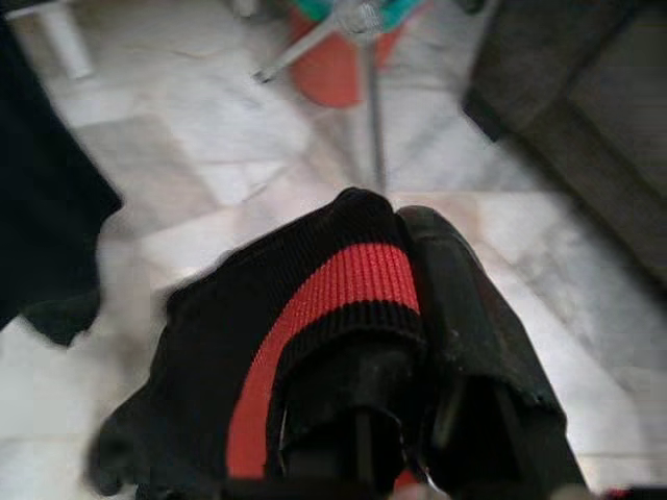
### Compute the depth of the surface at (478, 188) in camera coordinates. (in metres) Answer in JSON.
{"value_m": 0.912}

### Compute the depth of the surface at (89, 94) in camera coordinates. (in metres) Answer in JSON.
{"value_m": 0.803}

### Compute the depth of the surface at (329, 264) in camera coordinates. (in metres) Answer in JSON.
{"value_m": 0.067}

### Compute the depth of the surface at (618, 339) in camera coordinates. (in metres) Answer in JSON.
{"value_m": 0.852}

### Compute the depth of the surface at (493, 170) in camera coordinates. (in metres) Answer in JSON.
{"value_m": 0.942}

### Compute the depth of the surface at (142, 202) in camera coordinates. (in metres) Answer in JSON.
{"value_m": 0.756}

